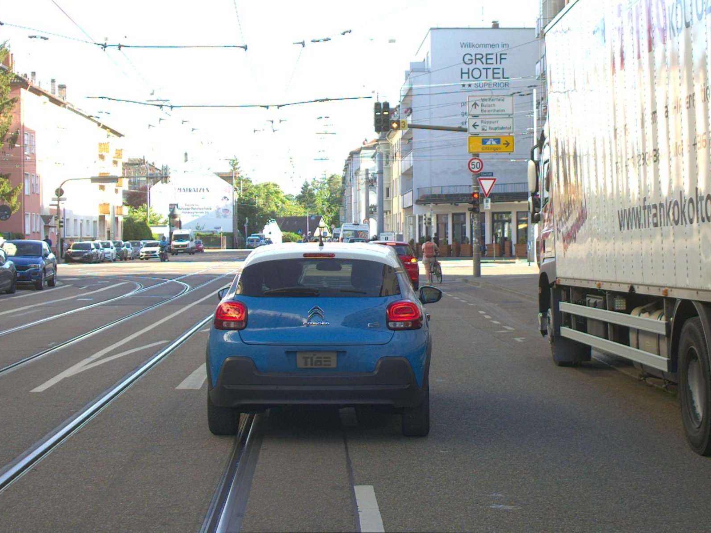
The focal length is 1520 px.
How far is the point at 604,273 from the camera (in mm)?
14825

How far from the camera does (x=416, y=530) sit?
827cm

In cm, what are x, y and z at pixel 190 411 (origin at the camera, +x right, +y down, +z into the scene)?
(-145, 127, 1338)

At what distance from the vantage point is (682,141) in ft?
36.8

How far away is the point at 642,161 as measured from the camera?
12753mm

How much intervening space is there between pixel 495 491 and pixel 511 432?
285 centimetres

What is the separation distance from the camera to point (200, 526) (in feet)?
26.9

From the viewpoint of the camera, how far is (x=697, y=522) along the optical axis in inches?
341

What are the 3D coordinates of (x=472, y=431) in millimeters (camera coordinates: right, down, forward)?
(948, 1334, 12356)

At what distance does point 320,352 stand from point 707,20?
11.5 feet

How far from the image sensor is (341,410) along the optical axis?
1077 centimetres

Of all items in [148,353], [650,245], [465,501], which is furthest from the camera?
[148,353]

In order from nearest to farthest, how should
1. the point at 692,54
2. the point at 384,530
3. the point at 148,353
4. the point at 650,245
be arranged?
1. the point at 384,530
2. the point at 692,54
3. the point at 650,245
4. the point at 148,353

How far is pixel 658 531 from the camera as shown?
326 inches

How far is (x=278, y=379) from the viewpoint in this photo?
10.8m

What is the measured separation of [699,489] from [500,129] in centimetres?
4682

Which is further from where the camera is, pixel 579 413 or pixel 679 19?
pixel 579 413

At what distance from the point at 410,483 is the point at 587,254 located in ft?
22.2

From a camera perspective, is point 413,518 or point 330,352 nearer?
point 413,518

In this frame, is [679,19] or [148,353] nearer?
[679,19]

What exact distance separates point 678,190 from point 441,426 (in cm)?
282

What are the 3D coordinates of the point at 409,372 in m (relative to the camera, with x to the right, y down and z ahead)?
(0.39, 0.75, 10.85)

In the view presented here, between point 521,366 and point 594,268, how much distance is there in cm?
336
